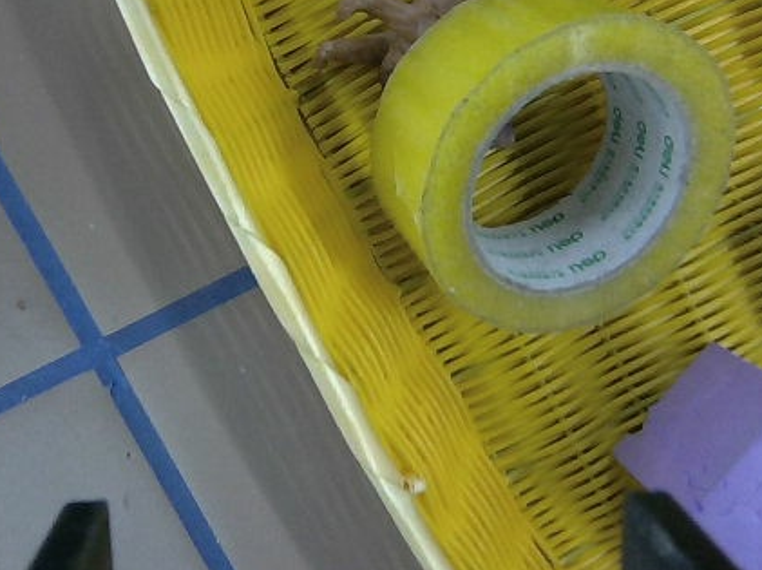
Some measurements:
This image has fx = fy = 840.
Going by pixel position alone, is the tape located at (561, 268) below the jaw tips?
no

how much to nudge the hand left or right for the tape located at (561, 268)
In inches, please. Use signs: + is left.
-3.2

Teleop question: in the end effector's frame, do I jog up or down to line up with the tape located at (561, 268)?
up

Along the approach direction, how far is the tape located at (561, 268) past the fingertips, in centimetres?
14.3

